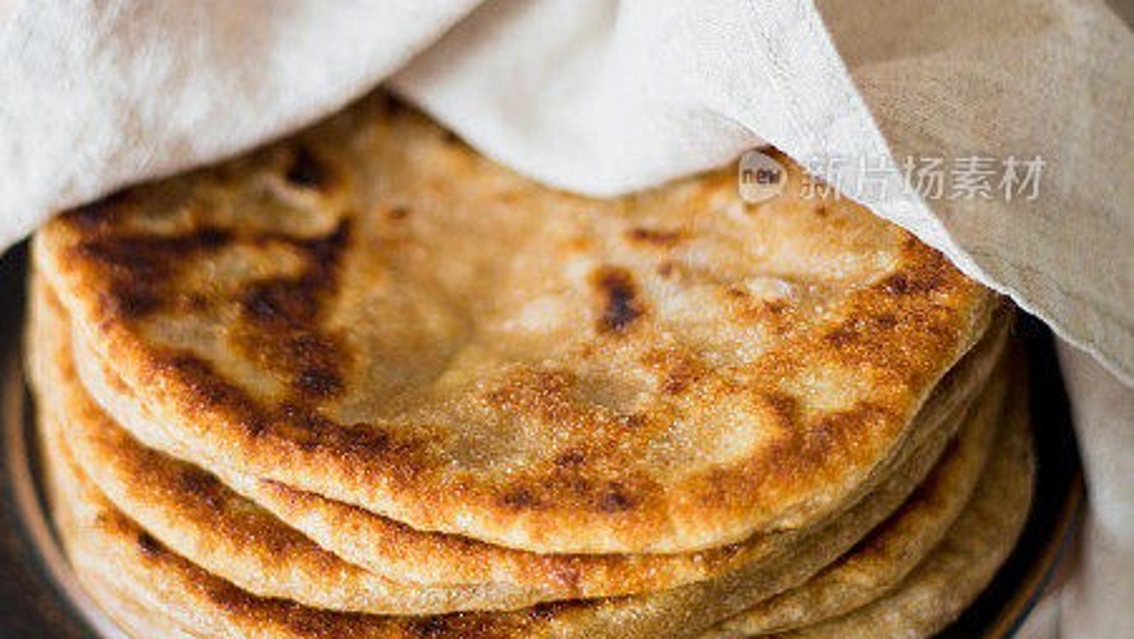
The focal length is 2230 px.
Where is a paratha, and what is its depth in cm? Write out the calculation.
Position in the image: (478, 637)
Opposite edges: (79, 569), (916, 562)
Apparent size = √((916 - 79)² + (569 - 562)²) = 837 px
Physical size ≈ 14.5 cm
Depth = focal length · physical size / apparent size = 2230 · 14.5 / 837 = 38.6 cm
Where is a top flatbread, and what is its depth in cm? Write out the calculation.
Position in the image: (511, 338)
Opposite edges: (51, 285), (941, 376)
Apparent size = √((941 - 51)² + (376 - 285)²) = 895 px
Physical size ≈ 16.1 cm
Depth = focal length · physical size / apparent size = 2230 · 16.1 / 895 = 40.1 cm
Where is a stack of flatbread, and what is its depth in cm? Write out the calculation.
Position in the image: (519, 444)
Opposite edges: (36, 406), (1024, 496)
Apparent size = √((1024 - 36)² + (496 - 406)²) = 992 px
Physical size ≈ 17.6 cm
Depth = focal length · physical size / apparent size = 2230 · 17.6 / 992 = 39.6 cm
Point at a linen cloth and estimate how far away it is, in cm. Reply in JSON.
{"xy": [624, 76], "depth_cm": 41.3}
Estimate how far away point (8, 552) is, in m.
0.431
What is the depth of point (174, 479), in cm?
40.4
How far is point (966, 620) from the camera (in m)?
0.399
